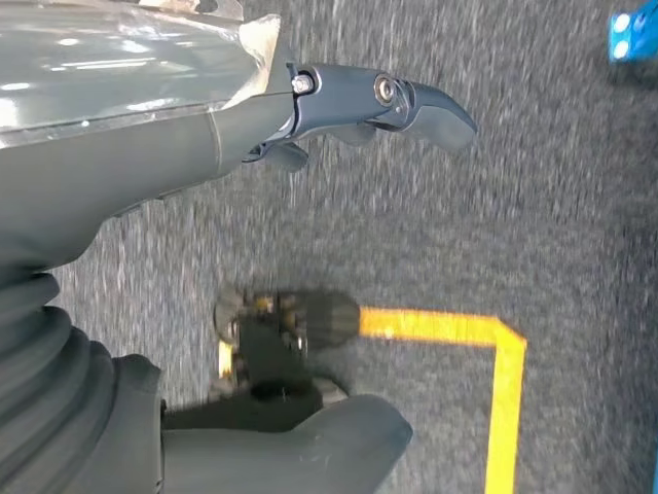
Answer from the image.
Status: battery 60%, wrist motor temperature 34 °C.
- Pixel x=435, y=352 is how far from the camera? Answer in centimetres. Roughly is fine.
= 27
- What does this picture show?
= A dark grey robot hand with jointed fingers is seen above a grey floor marked with a yellow-orange line, with a dark mechanical object below and a bit of blue at the edge.
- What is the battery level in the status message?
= 60%
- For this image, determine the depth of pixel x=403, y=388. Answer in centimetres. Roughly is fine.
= 27
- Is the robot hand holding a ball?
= No, there is no ball in the hand.
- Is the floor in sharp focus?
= No, the floor looks blurry and streaked.
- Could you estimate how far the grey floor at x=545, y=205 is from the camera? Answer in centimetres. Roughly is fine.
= 25
